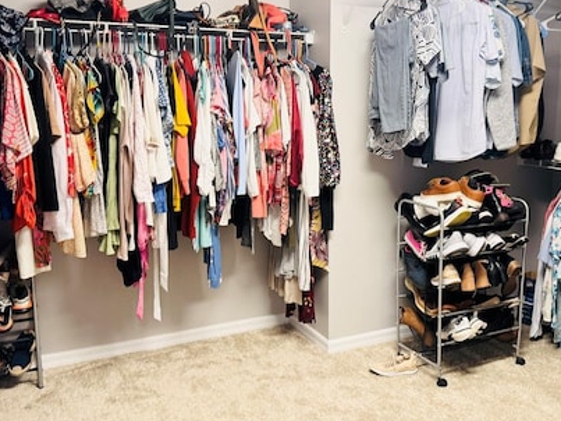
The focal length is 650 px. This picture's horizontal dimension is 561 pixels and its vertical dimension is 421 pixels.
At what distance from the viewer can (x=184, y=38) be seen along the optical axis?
128 inches

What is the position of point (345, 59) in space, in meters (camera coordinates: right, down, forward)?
(0.34, -0.78, 3.34)

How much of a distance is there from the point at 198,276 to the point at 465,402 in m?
1.59

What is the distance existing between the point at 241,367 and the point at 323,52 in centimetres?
167

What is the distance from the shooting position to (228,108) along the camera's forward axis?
3165 mm

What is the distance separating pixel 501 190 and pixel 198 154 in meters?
1.57

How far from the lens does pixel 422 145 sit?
127 inches

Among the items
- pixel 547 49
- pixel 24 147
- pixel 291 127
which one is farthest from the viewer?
pixel 547 49

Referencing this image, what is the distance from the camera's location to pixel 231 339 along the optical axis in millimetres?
3745

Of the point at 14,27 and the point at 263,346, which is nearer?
the point at 14,27

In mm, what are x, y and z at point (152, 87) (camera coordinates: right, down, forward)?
(-579, -560, 2984)

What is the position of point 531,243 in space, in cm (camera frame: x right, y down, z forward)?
(163, 21, 419)

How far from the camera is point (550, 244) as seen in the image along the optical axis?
11.1 feet

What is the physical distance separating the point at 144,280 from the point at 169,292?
282mm

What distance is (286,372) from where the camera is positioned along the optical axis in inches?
130

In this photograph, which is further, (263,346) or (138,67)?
(263,346)

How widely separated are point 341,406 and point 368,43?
1810mm

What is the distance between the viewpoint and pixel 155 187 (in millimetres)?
3061

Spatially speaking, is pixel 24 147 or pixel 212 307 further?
pixel 212 307

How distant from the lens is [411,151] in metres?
3.29

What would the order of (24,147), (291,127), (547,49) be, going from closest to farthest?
(24,147) < (291,127) < (547,49)

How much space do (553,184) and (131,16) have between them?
2.73 metres

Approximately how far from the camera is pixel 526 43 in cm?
321
